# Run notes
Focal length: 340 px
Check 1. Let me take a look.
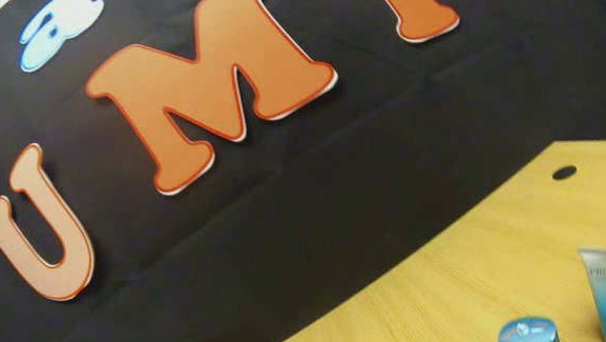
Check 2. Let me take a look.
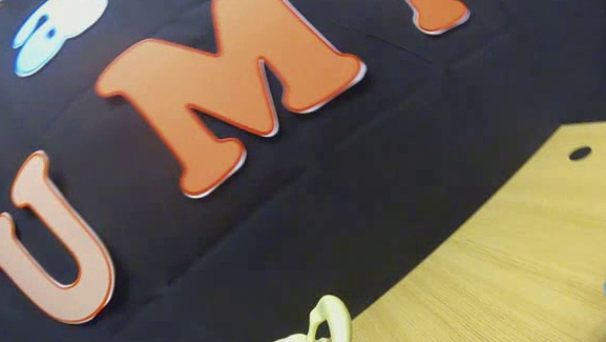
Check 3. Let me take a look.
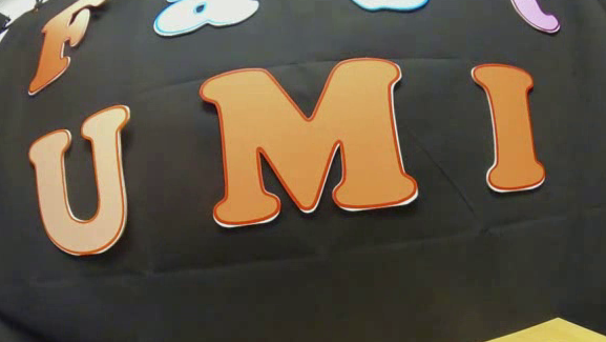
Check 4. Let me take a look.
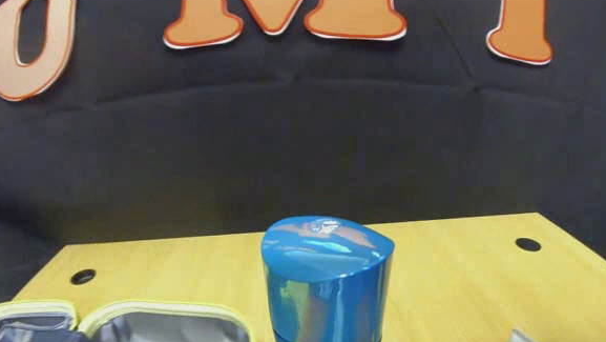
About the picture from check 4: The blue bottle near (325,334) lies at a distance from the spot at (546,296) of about 53 centimetres.
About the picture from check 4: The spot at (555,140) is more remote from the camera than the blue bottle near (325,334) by 54 centimetres.
